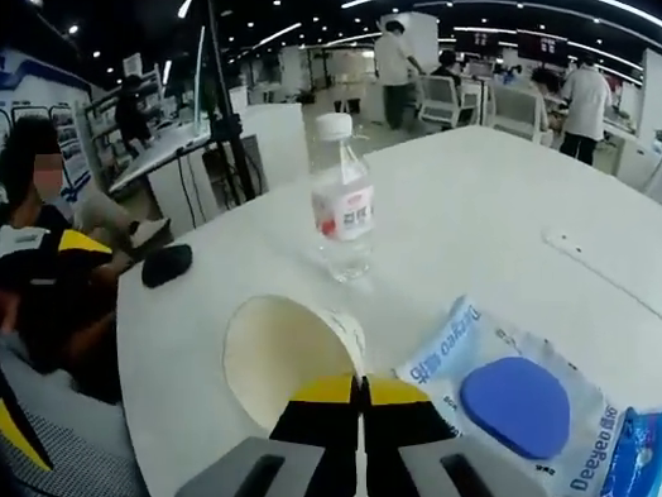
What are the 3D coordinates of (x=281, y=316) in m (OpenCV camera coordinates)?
(-0.023, 0.031, 0.119)

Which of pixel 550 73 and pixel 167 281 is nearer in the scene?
pixel 167 281

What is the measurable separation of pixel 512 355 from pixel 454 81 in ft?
8.97

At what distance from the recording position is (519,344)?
18.1 cm

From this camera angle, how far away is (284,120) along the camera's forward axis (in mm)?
1780

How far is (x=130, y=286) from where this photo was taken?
0.36 m

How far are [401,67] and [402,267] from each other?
3424 mm

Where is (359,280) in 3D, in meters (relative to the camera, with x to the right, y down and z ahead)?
(0.032, 0.036, 0.299)

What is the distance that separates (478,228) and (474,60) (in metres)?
3.42

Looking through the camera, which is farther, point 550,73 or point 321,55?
point 321,55

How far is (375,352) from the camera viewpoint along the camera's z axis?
0.22m

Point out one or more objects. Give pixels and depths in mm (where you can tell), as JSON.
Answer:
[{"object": "paper cup", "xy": [284, 355], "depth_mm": 118}, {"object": "mouse", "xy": [167, 264], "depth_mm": 350}, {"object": "pale blue wipes packet", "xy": [516, 397], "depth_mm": 146}, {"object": "brighter blue wrapper", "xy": [634, 466]}]

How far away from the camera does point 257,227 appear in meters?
0.43

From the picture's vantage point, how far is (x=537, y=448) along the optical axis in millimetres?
109

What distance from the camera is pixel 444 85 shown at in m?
2.13

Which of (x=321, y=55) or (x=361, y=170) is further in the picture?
(x=321, y=55)

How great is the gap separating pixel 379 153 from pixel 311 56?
538.9 cm

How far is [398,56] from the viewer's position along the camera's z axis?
2634mm
